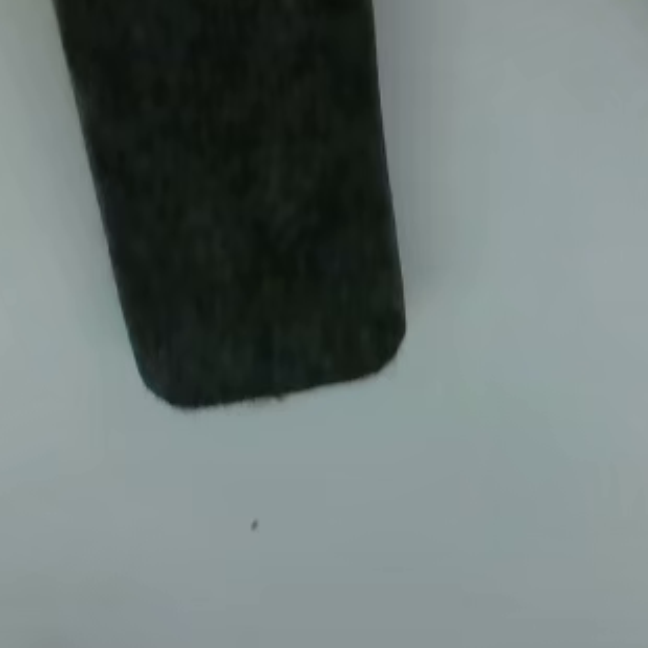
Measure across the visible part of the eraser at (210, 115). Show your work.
Actual size: about 4.8 cm
Edges: (84, 131), (378, 96)
Apparent size = sqrt((378 - 84)^2 + (131 - 96)^2) = 296 px
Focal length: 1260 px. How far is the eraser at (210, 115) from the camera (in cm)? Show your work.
Depth = focal length * actual size / apparent size = 1260 * 4.8 / 296 = 20.4 cm
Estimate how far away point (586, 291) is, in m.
0.26
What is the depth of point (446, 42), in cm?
22.8
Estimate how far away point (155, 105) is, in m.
0.20
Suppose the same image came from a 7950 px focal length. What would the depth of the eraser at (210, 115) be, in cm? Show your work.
Depth = focal length * actual size / apparent size = 7950 * 4.8 / 296 = 128.9 cm
